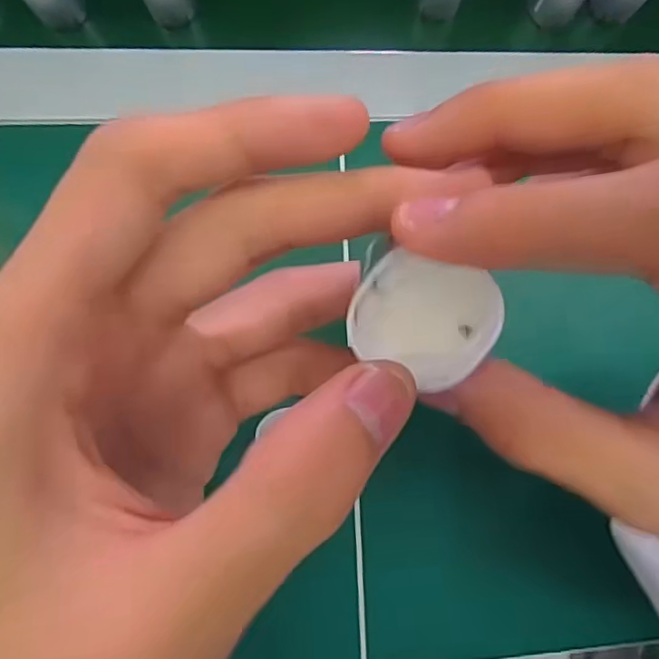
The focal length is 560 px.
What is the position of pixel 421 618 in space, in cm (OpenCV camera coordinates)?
(5.1, 15.1, 31.7)

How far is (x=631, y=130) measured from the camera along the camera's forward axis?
0.306ft

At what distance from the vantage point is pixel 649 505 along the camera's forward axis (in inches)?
4.49

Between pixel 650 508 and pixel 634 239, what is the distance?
6.5 centimetres

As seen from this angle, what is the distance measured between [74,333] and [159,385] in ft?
0.109

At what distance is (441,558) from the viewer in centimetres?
31.7

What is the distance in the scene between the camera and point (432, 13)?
312 mm

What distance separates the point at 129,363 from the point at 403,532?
241 mm

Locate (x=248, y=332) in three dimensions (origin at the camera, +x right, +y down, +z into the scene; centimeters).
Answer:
(-1.8, 0.0, 13.5)

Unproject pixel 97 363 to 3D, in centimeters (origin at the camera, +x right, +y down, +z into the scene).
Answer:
(-3.9, 0.5, 10.2)

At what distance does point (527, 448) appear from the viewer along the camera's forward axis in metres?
0.118

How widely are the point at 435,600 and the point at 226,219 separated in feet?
0.900

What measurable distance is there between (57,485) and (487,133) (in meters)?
0.096

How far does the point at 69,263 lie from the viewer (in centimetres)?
9.6

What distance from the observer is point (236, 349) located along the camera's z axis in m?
0.137

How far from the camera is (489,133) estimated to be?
104mm

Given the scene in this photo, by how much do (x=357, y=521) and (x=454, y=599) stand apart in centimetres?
6.7

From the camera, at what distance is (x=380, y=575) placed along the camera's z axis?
31.6 centimetres
